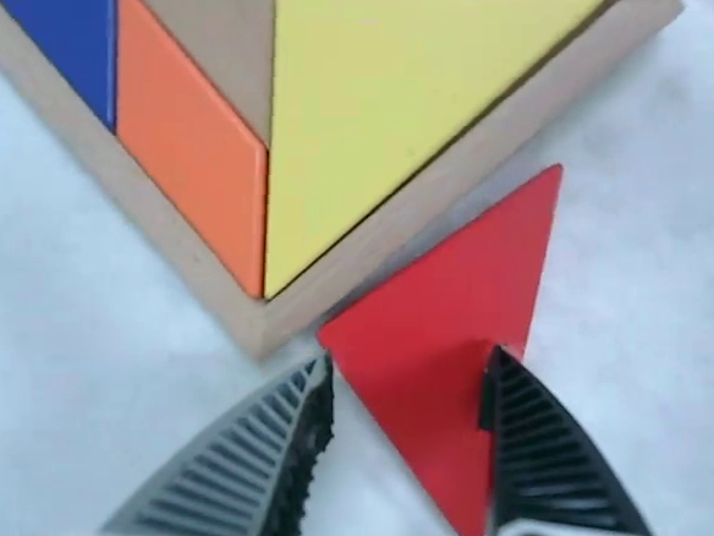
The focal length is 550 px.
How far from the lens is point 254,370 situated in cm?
14.4

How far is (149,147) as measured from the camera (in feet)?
0.45

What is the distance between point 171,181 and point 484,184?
76mm

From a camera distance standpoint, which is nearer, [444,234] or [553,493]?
[553,493]

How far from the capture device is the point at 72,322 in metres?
0.15

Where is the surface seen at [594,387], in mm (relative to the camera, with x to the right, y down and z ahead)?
(58, 29, 134)

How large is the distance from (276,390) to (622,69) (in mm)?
103

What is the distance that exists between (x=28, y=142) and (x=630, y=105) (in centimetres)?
14.8

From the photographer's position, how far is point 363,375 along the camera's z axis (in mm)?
134

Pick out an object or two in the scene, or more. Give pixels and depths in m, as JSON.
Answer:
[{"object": "yellow triangle", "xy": [389, 89], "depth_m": 0.124}, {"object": "red triangle", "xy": [451, 285], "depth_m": 0.128}, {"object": "tray", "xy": [488, 142], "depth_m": 0.122}]

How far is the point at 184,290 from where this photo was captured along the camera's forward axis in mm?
144

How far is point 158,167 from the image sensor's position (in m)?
0.14

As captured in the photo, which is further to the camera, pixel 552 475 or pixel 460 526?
pixel 460 526

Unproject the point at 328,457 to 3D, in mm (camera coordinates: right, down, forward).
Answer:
(-8, 50, 145)

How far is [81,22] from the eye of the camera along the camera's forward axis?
135mm

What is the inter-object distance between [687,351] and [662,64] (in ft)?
0.22

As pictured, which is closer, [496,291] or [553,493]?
[553,493]

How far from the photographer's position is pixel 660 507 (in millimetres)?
135
